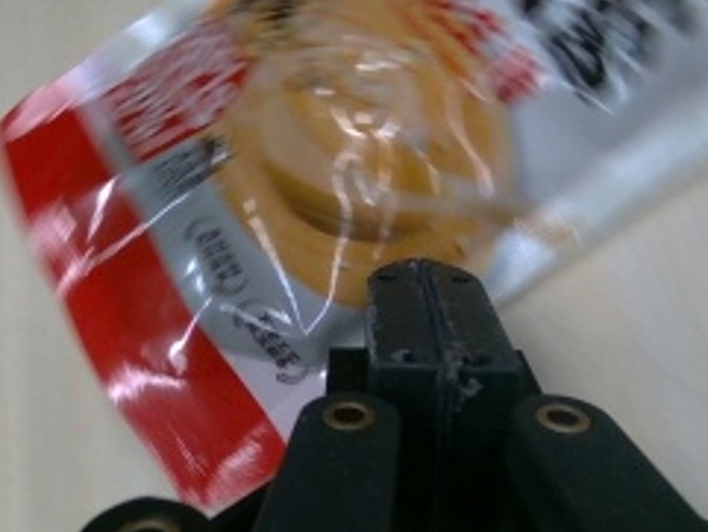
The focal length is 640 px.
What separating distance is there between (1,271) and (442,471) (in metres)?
0.102

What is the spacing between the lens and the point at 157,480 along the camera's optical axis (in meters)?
0.113

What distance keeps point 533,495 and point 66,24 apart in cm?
14.2

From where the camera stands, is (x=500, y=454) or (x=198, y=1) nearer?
(x=500, y=454)

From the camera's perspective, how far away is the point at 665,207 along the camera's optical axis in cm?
11.1

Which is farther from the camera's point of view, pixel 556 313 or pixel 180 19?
pixel 180 19

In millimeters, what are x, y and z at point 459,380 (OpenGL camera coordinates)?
(12, -13, -75)

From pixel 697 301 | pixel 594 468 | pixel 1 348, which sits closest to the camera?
pixel 594 468

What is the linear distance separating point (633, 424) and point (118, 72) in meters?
0.121

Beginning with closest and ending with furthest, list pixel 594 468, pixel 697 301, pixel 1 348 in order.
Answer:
pixel 594 468
pixel 697 301
pixel 1 348

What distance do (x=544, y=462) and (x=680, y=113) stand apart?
0.264ft

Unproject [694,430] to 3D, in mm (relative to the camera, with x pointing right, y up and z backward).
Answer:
(54, -26, -101)

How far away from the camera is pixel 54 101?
0.138m

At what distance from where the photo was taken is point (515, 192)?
115mm

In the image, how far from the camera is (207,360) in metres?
0.115

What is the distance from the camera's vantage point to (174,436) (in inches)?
4.42

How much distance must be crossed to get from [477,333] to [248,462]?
0.141 feet

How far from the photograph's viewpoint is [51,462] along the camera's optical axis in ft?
0.386

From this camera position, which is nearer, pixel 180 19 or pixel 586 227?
pixel 586 227

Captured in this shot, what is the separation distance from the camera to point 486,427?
7.6 centimetres

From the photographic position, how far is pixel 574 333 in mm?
108

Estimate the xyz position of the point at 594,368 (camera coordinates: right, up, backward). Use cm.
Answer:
(4.0, -1.7, -10.6)
